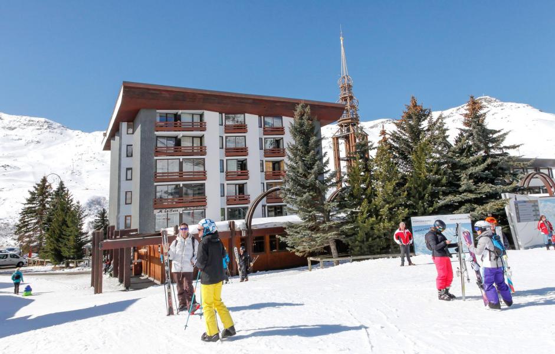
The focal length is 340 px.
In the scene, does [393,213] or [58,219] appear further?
[58,219]

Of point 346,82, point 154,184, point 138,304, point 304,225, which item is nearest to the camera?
point 138,304

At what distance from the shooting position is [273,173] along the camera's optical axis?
130ft

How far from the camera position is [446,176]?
81.0ft

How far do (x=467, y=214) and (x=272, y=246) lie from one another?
42.6 feet

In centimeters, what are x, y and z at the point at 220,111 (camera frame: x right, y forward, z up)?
(-650, 3891, 748)

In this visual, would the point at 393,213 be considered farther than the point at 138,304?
Yes

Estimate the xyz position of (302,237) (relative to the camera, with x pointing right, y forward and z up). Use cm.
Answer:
(158, 2162, -385)

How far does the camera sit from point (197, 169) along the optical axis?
37.2m

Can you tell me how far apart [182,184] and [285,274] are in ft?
63.5

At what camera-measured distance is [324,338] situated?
5.52m

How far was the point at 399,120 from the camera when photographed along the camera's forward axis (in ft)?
108

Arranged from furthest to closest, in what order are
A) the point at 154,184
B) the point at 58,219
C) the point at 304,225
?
the point at 58,219 > the point at 154,184 > the point at 304,225

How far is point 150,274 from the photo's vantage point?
25.9m

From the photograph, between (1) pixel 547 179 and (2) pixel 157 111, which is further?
(2) pixel 157 111

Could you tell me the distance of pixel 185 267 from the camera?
8.34 m

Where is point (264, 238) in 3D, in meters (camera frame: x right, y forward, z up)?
(-0.95, 24.92, -4.53)

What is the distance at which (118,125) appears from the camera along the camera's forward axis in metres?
41.0

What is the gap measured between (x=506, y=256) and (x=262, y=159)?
33.4m

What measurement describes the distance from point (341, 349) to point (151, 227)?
32285mm

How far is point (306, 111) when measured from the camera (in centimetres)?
2327

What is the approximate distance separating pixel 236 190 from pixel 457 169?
22.3 m

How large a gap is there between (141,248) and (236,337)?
2811 cm
